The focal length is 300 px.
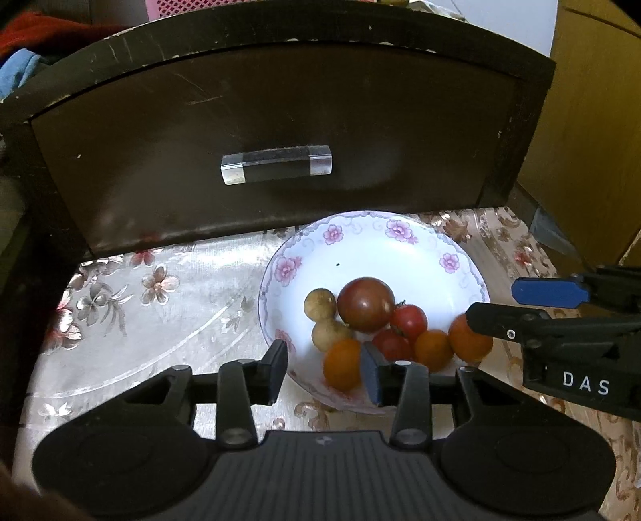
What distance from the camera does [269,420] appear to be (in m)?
0.19

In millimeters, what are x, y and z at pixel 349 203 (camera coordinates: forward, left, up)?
(286, -27, 73)

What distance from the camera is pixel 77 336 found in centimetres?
21.5

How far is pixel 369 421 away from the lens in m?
0.19

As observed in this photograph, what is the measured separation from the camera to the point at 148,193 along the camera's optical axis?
0.23 metres

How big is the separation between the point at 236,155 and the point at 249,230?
85 mm

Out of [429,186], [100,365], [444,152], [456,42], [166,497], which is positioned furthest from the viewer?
[429,186]

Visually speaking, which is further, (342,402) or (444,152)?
(444,152)

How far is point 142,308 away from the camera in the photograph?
0.24m

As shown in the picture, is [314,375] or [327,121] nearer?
[314,375]

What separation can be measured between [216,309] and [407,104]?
0.785ft

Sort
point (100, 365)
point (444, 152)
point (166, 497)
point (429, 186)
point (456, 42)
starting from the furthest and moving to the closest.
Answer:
1. point (429, 186)
2. point (444, 152)
3. point (100, 365)
4. point (456, 42)
5. point (166, 497)

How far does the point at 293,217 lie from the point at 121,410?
0.812 feet

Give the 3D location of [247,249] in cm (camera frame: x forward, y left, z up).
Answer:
(27.9, 7.2, 2.7)

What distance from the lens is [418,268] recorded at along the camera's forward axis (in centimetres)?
26.2

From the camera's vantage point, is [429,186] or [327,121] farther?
[429,186]

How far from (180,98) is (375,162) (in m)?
0.18

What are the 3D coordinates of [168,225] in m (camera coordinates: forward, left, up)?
(0.264, 0.152, 0.052)

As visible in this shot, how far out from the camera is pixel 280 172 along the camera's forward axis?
0.23m

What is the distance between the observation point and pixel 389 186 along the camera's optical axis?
0.28 metres

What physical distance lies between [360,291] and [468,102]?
0.648 ft

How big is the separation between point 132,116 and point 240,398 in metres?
0.23

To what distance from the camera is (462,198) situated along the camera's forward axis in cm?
30.1
